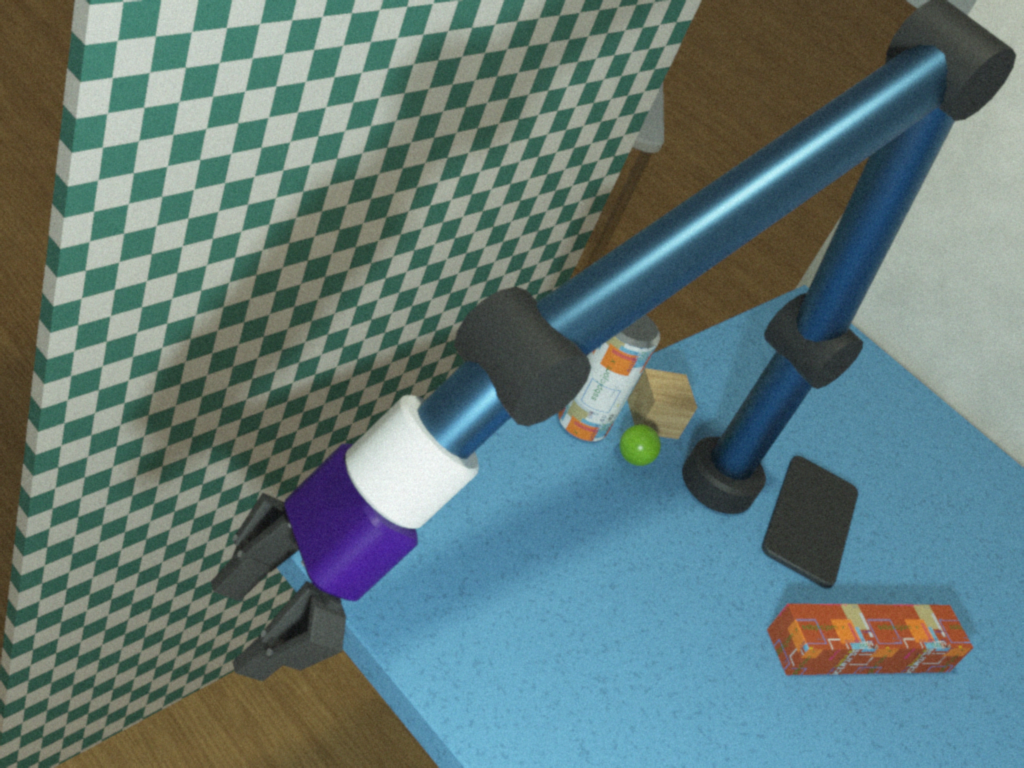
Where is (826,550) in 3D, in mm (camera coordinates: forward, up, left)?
(1186, -160, -302)

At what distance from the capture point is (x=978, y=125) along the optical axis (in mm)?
1345

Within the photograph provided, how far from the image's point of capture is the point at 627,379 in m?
1.139

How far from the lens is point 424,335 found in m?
1.645

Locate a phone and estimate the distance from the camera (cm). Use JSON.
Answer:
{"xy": [811, 521], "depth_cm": 121.0}

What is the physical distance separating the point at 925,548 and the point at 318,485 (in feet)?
2.360

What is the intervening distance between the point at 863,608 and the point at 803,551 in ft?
0.309

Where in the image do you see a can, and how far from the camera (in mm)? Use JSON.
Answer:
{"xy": [610, 381], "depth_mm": 1139}

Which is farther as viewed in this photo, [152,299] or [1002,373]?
[1002,373]

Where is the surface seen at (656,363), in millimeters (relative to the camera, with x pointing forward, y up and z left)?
(1323, 22, -155)

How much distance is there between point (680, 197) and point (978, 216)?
7.201ft

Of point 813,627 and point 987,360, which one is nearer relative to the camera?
point 813,627

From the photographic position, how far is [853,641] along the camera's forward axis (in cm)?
106.3

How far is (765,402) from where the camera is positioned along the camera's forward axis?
1.114 metres

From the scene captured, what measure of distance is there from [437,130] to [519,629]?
1.938 feet

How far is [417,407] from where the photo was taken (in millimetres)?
768

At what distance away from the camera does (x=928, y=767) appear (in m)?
1.045

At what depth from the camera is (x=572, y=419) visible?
118.1 centimetres

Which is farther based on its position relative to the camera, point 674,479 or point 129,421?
point 129,421
